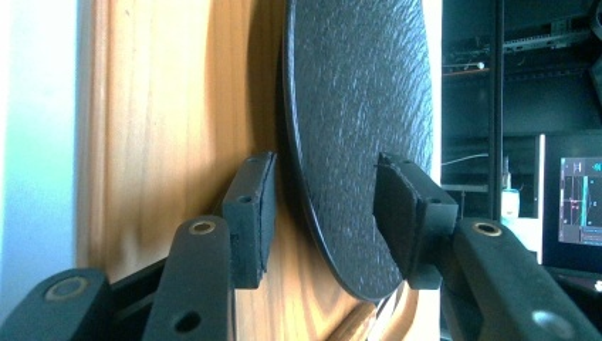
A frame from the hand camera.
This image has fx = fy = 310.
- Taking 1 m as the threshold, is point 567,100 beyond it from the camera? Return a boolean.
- true
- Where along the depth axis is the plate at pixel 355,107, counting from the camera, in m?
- about 0.160 m
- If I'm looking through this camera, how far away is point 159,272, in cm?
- about 6.5 cm
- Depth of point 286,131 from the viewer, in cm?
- about 12.8 cm
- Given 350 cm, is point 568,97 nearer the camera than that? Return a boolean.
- true
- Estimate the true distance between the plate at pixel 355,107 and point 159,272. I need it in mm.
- about 124 mm
